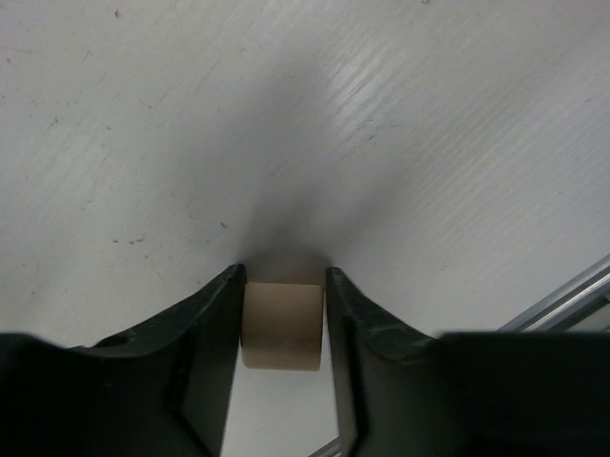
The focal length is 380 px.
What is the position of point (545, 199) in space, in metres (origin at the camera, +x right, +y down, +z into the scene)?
(0.096, -0.013, 0.143)

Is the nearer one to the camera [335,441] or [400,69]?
[400,69]

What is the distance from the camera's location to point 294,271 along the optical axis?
153 millimetres

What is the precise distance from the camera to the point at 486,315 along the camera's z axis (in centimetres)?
17.5

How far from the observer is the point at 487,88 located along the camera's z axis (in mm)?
119

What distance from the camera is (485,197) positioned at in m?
0.14

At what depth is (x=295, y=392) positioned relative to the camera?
19.4 cm

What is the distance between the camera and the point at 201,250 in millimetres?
144

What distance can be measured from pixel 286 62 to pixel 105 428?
101mm

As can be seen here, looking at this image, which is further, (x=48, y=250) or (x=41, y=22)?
(x=48, y=250)

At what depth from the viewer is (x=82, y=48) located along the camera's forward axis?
4.14 inches

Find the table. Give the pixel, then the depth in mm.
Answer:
[399,142], 127 mm

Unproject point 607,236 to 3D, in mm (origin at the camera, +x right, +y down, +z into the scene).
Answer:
(130, 2, 155)

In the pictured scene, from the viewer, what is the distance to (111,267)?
145 millimetres

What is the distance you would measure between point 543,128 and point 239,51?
4.13 inches

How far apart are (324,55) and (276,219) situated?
5.8cm

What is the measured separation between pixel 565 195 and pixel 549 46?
2.29 inches

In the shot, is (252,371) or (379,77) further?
(252,371)
